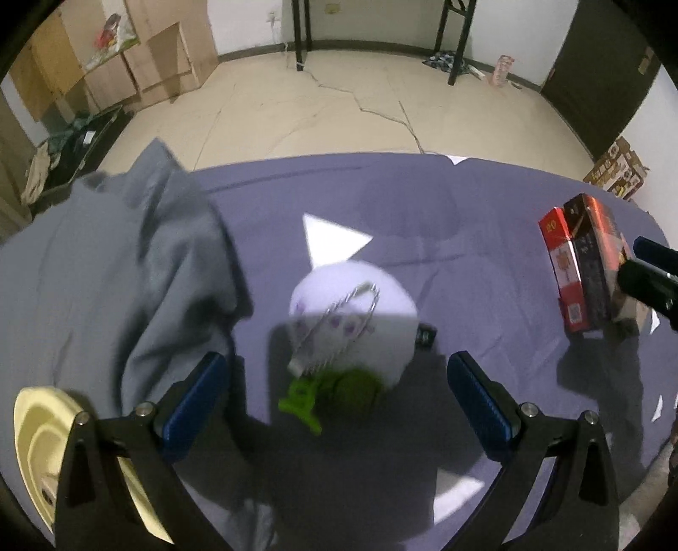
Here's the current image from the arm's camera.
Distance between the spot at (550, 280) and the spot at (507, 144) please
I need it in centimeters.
125.2 cm
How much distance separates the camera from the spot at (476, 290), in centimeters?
14.3 cm
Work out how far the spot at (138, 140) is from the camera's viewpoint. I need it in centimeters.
83.3 cm
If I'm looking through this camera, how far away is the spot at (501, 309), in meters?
0.140 m
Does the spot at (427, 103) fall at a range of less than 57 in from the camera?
yes
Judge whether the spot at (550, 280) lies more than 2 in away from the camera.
yes
